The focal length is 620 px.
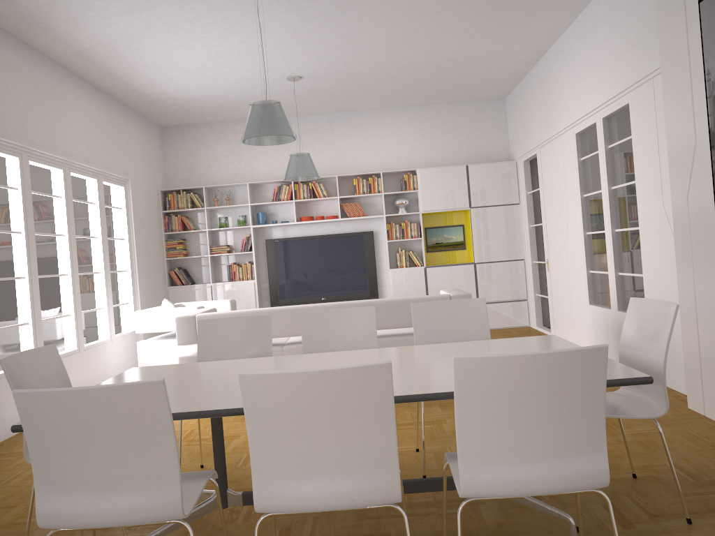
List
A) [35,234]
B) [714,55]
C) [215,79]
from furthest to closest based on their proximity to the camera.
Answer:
[215,79], [35,234], [714,55]

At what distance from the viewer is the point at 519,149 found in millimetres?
9025

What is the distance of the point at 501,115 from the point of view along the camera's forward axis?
31.5ft

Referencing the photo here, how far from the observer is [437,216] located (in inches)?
375

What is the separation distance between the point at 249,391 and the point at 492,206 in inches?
306

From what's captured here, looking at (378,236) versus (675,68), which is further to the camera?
(378,236)

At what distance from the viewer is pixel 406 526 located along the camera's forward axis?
2.00m

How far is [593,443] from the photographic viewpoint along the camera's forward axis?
195 cm

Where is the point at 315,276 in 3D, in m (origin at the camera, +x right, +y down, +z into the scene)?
(-0.65, 0.32, 9.46)

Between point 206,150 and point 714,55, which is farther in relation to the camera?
point 206,150

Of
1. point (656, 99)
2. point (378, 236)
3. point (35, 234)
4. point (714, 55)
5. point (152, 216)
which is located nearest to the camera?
point (714, 55)

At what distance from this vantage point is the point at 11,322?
17.4 ft

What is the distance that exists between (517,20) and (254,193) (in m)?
4.82

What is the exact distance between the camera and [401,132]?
379 inches

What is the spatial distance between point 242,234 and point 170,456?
25.4 ft

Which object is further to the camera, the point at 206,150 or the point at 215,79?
the point at 206,150

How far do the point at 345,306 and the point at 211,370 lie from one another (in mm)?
2308

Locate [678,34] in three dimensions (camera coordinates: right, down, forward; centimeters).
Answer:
(212, -146, 409)

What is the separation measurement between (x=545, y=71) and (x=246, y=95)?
3842 millimetres

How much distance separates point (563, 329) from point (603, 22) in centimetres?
362

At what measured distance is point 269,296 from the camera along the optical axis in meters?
9.55

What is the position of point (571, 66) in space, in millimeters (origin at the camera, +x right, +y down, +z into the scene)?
(2281, -2009, 6599)

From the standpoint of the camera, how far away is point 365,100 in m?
8.99
